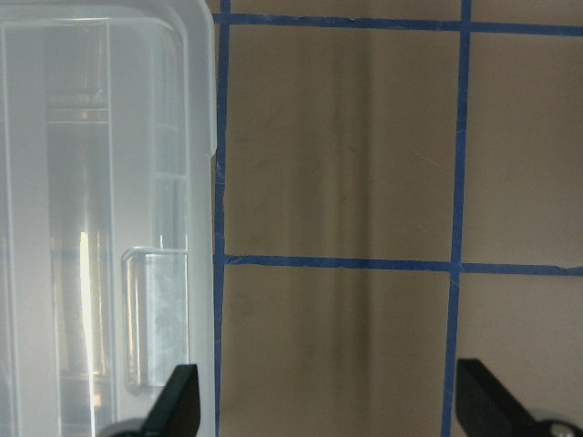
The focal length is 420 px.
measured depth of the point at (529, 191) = 42.4 centimetres.
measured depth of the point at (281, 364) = 43.2 centimetres.
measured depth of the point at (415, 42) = 41.8 centimetres.
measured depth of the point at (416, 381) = 43.3 centimetres.
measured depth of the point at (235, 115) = 42.1 centimetres.
